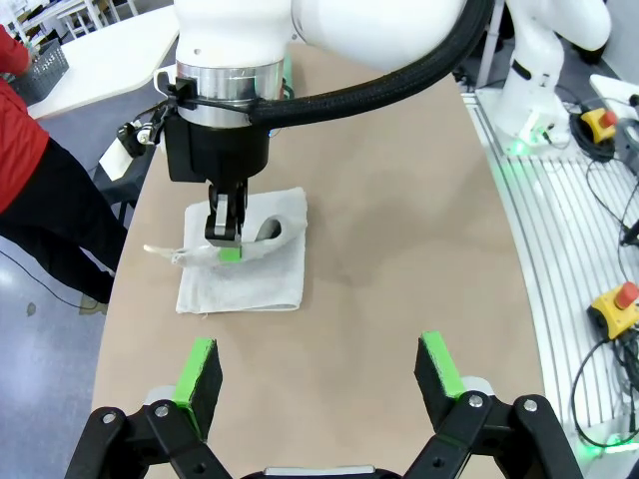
How far is point [360, 47] located from point [227, 450]? (Unit: inches)
=> Around 16.7 inches, point to point.
How far into the scene is point [360, 47], counting from the camera? (Unit: inches)
=> About 8.3 inches.
From this vantage point, how far off is point [80, 45]? (Unit: inches)
=> 41.9 inches from the camera.
How much farther off is point [501, 235] than point [232, 238]? (Unit: inches)
=> My estimate is 6.2 inches.
